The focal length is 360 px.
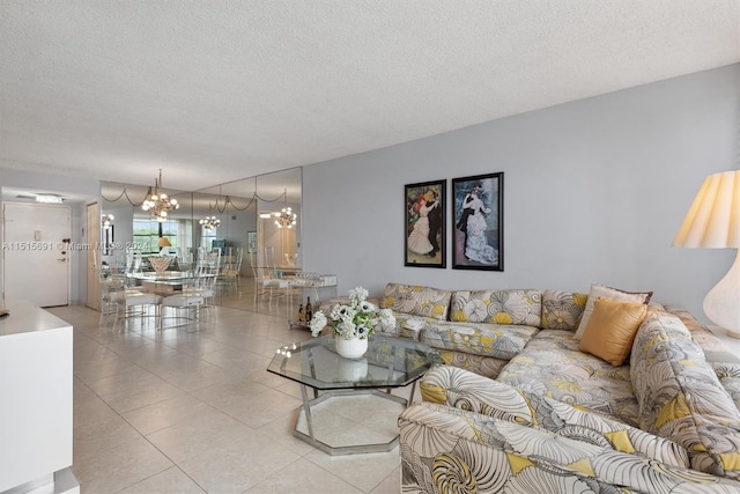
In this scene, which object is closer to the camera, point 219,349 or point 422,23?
point 422,23

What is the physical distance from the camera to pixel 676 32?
223cm

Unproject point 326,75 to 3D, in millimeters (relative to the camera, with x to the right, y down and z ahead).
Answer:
(-336, -1325, 2752)

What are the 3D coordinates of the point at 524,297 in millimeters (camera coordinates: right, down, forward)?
(1477, 487, 3400)

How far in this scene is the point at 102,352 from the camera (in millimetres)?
4102

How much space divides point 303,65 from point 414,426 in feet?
8.20

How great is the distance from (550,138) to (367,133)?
1952mm

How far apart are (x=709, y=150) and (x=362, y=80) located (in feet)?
9.05

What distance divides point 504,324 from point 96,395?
11.8 feet

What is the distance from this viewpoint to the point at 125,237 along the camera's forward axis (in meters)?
7.53

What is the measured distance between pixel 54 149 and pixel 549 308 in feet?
20.7

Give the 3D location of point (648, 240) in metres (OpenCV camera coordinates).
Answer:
(2.34, -0.06, 2.99)

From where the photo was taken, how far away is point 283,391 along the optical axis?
3012 millimetres

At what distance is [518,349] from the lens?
2826mm

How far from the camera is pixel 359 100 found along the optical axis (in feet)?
10.6

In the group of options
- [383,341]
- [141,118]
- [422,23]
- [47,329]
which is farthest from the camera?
[141,118]

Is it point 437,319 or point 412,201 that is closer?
point 437,319

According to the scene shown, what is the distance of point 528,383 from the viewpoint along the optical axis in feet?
6.57

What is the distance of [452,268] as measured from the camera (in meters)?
4.10

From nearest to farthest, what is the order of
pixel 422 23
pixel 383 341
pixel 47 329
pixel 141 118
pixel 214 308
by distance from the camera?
pixel 47 329
pixel 422 23
pixel 383 341
pixel 141 118
pixel 214 308

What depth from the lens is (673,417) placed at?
1.02 meters

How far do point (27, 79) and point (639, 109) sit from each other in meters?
4.95
